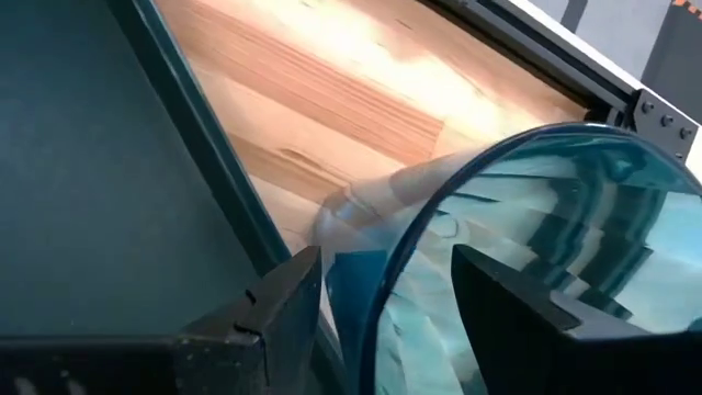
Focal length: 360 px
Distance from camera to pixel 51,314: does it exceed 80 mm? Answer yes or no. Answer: yes
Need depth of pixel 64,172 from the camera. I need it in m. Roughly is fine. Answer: Roughly 0.18 m.
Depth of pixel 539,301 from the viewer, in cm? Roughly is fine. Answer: Maybe 7 cm.
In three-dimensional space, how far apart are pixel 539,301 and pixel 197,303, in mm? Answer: Estimated: 190 mm.
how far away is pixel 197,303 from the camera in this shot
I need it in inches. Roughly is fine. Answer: Maybe 8 in.
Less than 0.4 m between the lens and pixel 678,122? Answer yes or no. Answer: yes
